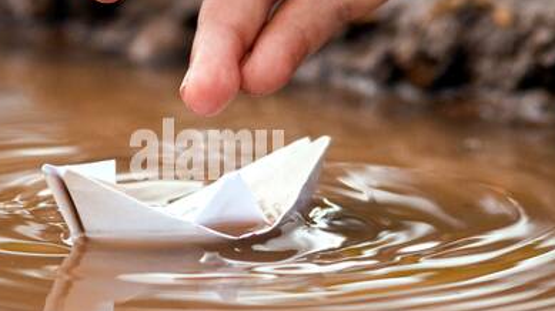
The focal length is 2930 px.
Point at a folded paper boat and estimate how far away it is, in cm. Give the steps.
Location: (187, 201)
Edges: (60, 210), (314, 184)
Size in pixels = sqrt((314 - 60)^2 + (210 - 184)^2) = 255 px
Real size ≈ 6.5 cm
Distance = focal length * real size / size in pixels = 2930 * 6.5 / 255 = 74.7 cm
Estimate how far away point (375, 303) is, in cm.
70.8
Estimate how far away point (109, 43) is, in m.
1.004
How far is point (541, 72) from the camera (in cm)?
91.5
